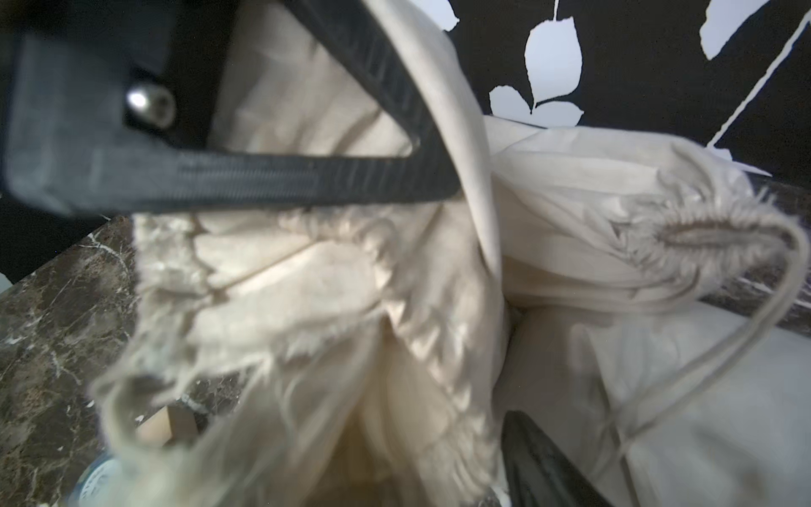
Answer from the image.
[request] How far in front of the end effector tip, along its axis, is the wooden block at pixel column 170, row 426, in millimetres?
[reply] 83mm
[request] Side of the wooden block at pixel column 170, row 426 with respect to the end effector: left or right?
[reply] Left
